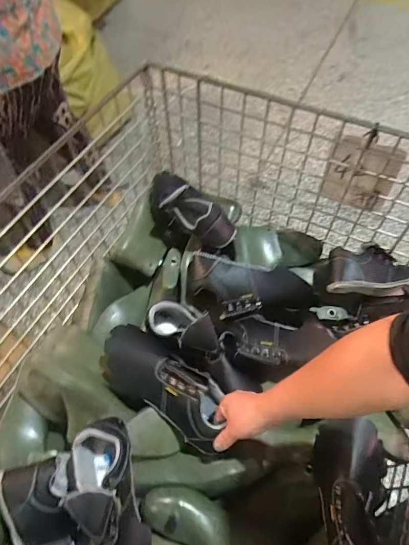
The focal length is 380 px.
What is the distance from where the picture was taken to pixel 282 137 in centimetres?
78.8

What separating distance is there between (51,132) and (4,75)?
1.187ft

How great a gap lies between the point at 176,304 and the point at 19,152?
2.834 feet

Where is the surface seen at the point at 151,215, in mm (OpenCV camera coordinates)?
(-134, -143, 961)

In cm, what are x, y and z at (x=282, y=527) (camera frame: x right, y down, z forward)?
(14.0, 45.8, 68.9)

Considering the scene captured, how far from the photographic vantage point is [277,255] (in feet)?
2.961

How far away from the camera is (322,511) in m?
0.700

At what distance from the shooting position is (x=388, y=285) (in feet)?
2.708

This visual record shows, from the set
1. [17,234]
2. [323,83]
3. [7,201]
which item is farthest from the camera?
[323,83]

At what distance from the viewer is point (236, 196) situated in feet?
3.248

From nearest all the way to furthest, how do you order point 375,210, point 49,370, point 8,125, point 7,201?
point 49,370 → point 375,210 → point 8,125 → point 7,201

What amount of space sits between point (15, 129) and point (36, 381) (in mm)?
836

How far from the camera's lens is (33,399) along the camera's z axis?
2.491ft

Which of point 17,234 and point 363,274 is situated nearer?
point 363,274

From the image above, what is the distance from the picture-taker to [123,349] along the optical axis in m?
0.733

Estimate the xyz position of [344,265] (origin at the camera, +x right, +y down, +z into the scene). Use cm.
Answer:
(30.5, -1.5, 83.5)

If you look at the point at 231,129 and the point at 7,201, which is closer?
the point at 231,129

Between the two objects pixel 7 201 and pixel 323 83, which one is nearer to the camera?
pixel 7 201

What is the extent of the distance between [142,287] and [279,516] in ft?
1.876

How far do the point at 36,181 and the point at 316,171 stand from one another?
0.977 m

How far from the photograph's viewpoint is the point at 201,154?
0.934 m

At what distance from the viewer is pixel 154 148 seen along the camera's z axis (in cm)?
98.3

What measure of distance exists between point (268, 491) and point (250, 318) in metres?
0.335
